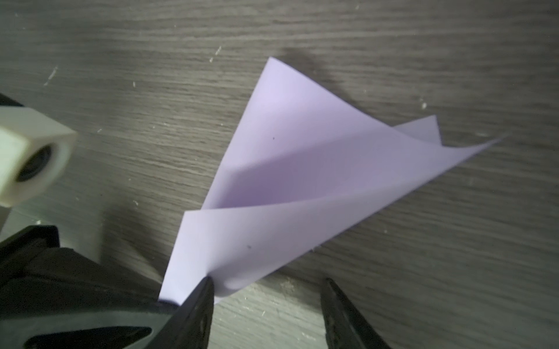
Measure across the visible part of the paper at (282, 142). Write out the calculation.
Actual size: about 7.6 cm
Edge pixels: (253, 92), (336, 235)
Apparent size = sqrt((336 - 253)^2 + (235 - 92)^2) = 165 px
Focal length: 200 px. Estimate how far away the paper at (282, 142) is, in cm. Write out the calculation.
Distance = focal length * actual size / apparent size = 200 * 7.6 / 165 = 9.2 cm
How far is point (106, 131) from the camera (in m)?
0.13
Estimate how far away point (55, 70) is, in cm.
14.1
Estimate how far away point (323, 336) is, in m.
0.10
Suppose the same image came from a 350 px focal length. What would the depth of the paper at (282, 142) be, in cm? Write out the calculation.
Distance = focal length * actual size / apparent size = 350 * 7.6 / 165 = 16.1 cm
